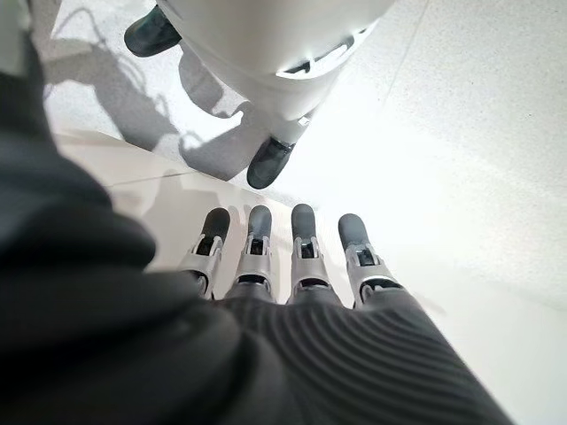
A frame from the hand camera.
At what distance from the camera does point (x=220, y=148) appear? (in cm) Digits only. 55.6
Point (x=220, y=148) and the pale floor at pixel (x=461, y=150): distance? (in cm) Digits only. 48.5
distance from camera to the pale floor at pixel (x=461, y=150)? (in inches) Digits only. 22.5
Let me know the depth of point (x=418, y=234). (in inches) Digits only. 23.5
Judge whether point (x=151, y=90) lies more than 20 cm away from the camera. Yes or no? Yes
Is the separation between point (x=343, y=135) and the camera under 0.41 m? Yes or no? No
